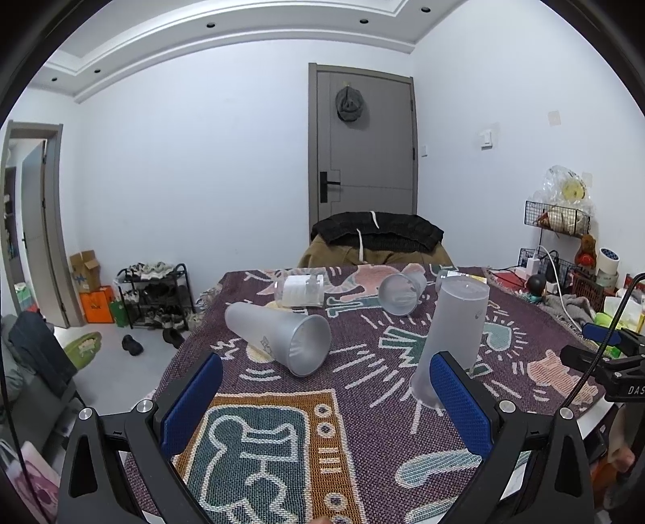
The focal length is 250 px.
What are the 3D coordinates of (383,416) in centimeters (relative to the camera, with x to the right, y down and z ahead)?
(6.8, 16.0, 25.3)

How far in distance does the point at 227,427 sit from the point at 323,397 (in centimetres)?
12.3

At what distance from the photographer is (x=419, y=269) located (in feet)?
2.239

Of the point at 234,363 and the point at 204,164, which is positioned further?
the point at 204,164

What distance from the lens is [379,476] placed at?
17.8 centimetres

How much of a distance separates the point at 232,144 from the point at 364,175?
102.6 centimetres

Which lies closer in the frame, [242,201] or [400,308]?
[400,308]

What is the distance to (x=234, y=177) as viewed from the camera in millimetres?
1638

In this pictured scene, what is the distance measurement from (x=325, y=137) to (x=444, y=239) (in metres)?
1.135

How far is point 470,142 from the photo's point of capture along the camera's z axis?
1114 millimetres

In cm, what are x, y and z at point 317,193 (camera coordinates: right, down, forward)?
(-5.8, -64.6, 177.1)

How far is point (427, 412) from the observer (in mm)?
252

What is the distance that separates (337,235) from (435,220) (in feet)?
3.663

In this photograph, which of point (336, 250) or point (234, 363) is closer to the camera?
point (234, 363)

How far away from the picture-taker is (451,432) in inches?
8.49

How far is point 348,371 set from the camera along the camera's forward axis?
33.5 cm

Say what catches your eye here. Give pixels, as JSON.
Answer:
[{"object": "clear plastic container", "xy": [302, 290]}]

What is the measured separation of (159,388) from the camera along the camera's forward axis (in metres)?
0.242
